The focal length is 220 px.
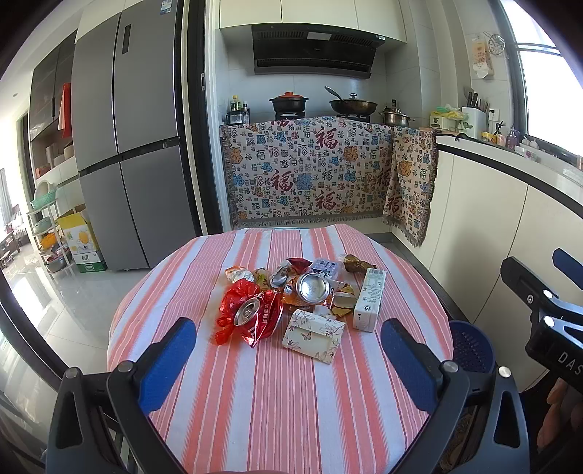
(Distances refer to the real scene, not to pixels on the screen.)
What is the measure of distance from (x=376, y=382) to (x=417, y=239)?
1025 millimetres

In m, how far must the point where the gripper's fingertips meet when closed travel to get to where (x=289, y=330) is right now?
0.20

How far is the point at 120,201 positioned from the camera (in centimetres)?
105.4

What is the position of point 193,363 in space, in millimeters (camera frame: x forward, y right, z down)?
(290, -143, 173)

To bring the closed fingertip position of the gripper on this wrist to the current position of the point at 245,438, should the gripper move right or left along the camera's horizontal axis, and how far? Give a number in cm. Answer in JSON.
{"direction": "left", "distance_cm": 5.1}

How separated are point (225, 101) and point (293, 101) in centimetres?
42.1

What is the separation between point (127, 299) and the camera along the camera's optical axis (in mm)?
404

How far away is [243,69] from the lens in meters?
1.23

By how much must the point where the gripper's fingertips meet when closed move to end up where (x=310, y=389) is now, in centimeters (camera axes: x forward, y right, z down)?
(12.8, 3.1, 15.1)

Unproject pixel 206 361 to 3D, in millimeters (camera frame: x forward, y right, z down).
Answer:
(294, -123, 169)

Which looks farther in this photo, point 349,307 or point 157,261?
point 157,261

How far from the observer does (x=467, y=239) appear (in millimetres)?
705

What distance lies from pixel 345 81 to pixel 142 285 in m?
1.83

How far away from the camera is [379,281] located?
0.37 meters

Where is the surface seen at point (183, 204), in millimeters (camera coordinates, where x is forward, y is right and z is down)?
(1109, -568, -255)

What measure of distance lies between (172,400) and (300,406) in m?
0.18

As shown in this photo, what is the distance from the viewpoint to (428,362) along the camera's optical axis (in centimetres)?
6.8

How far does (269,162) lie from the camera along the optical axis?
42.90 inches

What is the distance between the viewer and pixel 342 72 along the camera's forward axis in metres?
1.25

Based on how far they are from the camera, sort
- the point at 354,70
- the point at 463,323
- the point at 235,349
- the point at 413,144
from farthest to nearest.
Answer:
the point at 354,70, the point at 413,144, the point at 463,323, the point at 235,349

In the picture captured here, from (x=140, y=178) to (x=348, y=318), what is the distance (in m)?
1.24

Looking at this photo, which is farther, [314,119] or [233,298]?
[314,119]

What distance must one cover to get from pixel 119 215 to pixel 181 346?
1435 mm

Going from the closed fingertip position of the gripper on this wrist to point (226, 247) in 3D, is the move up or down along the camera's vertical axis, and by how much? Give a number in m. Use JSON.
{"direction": "up", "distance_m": 0.045}

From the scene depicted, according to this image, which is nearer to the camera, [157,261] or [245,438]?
[245,438]

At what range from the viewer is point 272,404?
0.787 ft

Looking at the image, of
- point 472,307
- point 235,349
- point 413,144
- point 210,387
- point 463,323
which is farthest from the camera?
point 413,144
